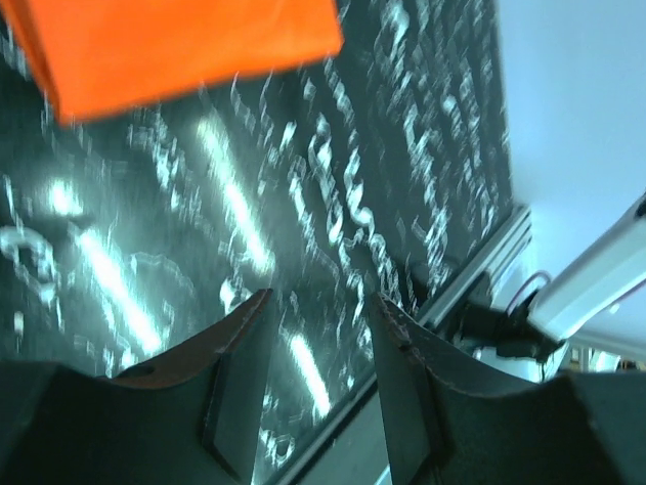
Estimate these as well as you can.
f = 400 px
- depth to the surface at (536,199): 77 cm.
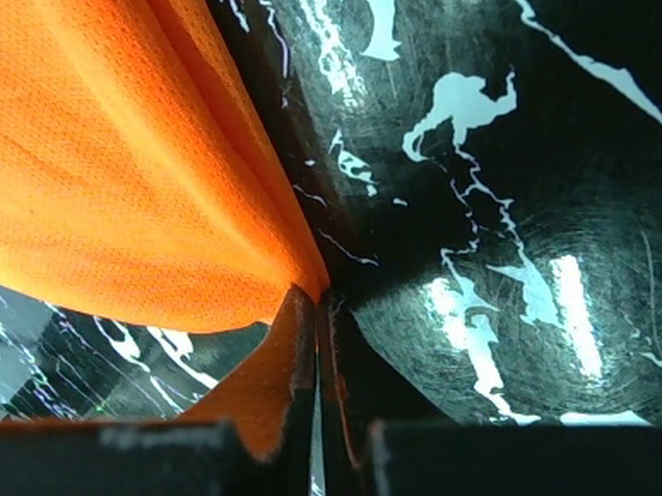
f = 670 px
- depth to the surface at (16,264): 19 cm.
